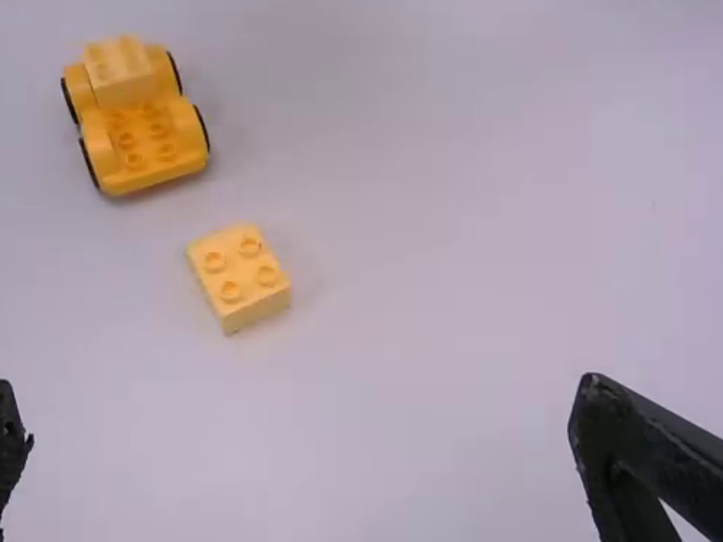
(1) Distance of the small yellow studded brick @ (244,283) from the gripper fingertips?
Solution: 5.6 inches
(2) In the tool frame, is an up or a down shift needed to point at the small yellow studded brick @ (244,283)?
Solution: down
